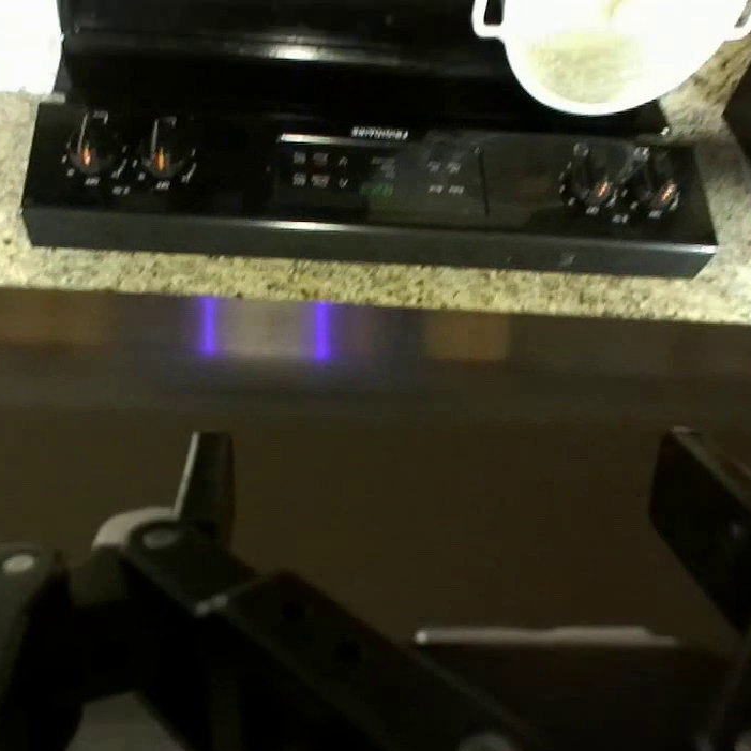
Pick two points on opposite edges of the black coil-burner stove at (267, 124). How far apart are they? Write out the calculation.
Real size ~ 73.7 cm
Opposite edges: (39, 113), (672, 144)
Apparent size = sqrt((672 - 39)**2 + (144 - 113)**2) = 634 px
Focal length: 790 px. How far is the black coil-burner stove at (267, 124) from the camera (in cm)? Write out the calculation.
Distance = focal length * real size / apparent size = 790 * 73.7 / 634 = 91.8 cm
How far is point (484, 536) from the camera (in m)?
0.27
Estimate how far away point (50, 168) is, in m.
0.82
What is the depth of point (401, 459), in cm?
25.2
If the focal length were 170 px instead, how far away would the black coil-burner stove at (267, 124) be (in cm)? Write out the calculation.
Distance = focal length * real size / apparent size = 170 * 73.7 / 634 = 19.8 cm
